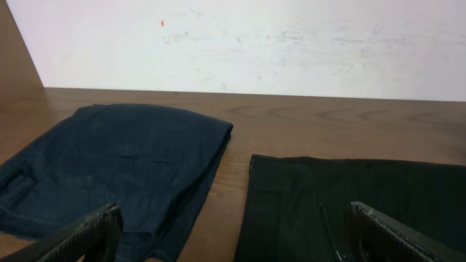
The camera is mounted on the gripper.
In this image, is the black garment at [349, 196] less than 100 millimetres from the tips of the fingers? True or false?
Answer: false
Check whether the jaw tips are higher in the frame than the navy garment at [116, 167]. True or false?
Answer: False.
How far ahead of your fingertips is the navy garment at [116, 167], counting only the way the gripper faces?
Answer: 0.177 metres along the approach axis.
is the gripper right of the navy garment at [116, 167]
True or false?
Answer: true
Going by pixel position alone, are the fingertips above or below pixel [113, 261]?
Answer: The fingertips appear above pixel [113, 261] in the frame.
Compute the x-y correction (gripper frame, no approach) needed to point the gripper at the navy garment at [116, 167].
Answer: To center the navy garment at [116, 167] on the tool axis, the gripper moves 0.150 metres left and 0.101 metres down.
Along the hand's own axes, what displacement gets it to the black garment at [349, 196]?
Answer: The gripper should go 0.151 metres right, 0.141 metres down and 0.169 metres forward.
